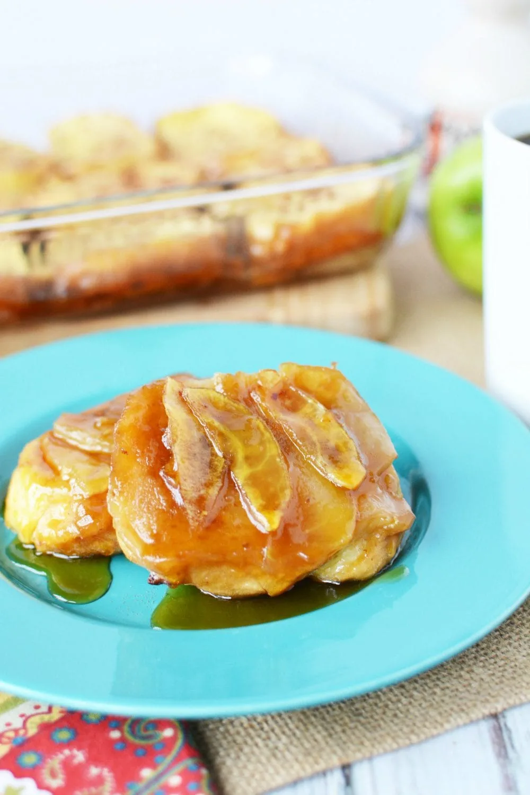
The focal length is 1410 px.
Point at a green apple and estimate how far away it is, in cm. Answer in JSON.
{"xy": [458, 212], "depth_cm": 70.5}
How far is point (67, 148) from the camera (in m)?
0.801
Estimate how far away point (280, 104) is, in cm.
87.8
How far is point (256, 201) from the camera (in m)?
0.672
